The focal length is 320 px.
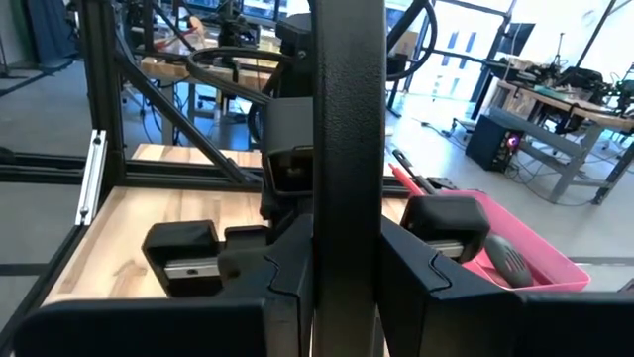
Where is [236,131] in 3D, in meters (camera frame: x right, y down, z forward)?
(-0.648, -0.369, 2.679)

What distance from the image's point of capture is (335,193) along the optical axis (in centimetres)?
8.3

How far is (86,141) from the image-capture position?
2.37m

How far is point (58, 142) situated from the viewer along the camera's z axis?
2.28 metres

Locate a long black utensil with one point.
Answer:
[417, 177]

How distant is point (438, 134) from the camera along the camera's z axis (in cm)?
414.3

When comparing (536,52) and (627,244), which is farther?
(536,52)

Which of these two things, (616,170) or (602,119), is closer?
(602,119)

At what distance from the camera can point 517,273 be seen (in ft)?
1.61

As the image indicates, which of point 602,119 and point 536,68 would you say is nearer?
point 602,119

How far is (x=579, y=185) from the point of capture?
9.810 feet

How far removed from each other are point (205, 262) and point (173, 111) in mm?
436

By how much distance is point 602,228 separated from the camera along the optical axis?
259.7 cm

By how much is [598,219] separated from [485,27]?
300.7 centimetres

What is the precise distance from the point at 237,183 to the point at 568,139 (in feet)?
11.80

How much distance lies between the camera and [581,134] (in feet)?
10.21

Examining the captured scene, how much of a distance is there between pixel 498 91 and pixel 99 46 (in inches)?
155.12

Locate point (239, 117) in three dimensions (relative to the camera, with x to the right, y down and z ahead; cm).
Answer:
(-66.6, -51.7, 286.3)
